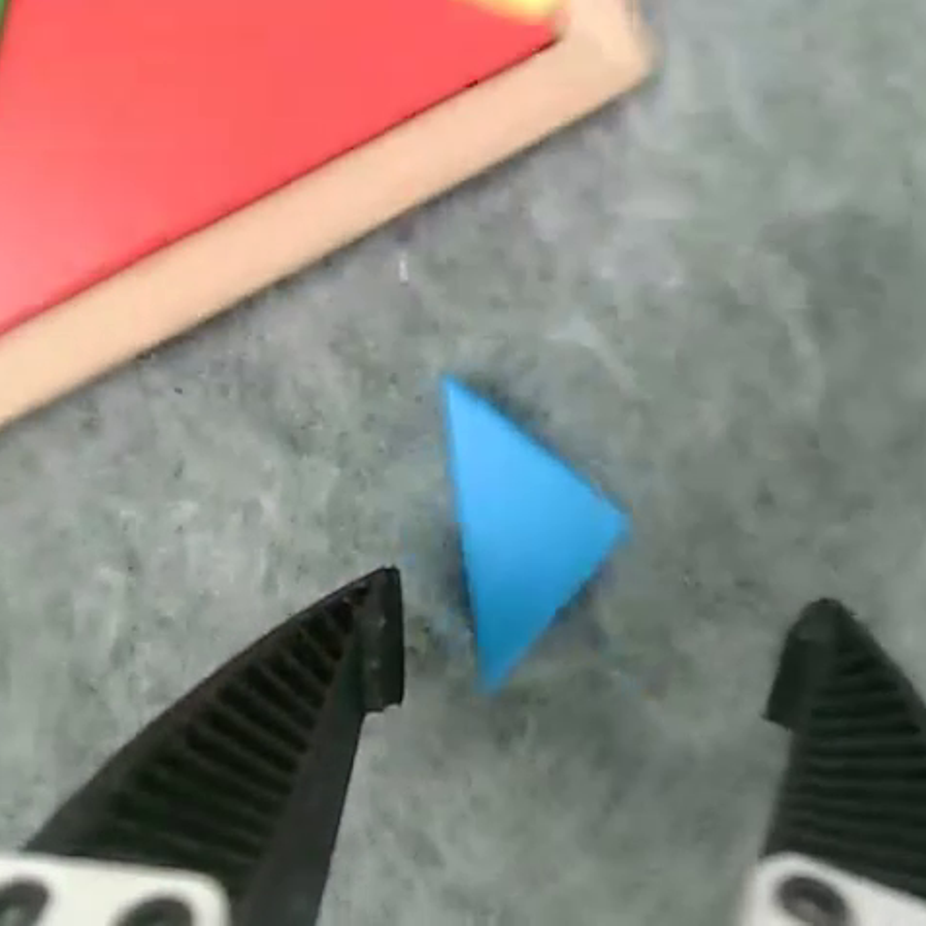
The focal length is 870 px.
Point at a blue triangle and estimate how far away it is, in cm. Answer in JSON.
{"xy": [525, 529], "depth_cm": 13.2}
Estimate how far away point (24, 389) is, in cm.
11.8
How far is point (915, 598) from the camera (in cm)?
15.2
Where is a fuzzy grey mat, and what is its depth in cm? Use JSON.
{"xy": [835, 344], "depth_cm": 14.4}
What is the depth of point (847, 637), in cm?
11.1
